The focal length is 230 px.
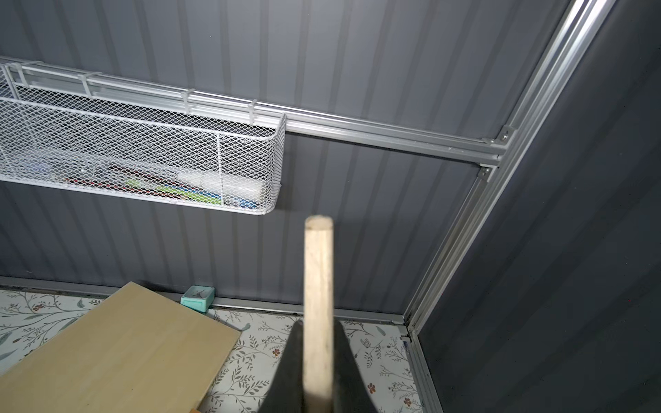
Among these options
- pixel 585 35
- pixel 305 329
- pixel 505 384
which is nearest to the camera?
pixel 305 329

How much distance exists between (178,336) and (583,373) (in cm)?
64.0

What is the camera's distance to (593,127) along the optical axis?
29.9 centimetres

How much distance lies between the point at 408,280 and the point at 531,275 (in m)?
0.26

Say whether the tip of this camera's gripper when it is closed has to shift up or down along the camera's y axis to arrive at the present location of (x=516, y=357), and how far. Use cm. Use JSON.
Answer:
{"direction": "down", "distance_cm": 17.2}

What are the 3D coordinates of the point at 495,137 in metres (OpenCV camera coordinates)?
(0.313, -0.109, 0.413)

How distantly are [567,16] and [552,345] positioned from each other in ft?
1.37

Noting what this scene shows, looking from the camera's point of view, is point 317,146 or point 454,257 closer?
point 317,146

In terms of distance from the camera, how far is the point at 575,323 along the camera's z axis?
29.0cm

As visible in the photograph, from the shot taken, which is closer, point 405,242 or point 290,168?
point 290,168

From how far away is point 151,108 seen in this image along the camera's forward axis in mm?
344

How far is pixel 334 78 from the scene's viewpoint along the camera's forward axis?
14.14 inches

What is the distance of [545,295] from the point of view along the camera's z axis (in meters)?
0.33

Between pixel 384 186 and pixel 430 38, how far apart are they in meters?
0.23

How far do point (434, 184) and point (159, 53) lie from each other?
19.85 inches

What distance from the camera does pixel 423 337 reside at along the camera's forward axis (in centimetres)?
60.1

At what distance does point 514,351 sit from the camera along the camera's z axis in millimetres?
361

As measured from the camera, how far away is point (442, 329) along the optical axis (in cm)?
53.5

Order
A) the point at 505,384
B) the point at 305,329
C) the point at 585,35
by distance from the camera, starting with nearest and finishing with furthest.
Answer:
the point at 305,329 → the point at 585,35 → the point at 505,384

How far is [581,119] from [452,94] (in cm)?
16.4

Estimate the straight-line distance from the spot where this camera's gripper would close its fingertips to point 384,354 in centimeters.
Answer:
55.3

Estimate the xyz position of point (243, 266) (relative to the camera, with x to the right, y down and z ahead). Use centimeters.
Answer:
(-18.4, 14.1, 55.3)

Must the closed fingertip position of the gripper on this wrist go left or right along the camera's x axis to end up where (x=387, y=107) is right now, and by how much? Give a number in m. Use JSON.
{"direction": "right", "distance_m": 0.111}

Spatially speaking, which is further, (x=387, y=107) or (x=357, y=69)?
(x=387, y=107)

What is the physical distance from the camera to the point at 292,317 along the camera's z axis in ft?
1.93

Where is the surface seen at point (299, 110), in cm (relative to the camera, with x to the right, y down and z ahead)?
(-3.3, -13.8, 37.2)

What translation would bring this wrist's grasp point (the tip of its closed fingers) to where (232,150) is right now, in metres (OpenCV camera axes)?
(-0.110, -0.112, 0.197)
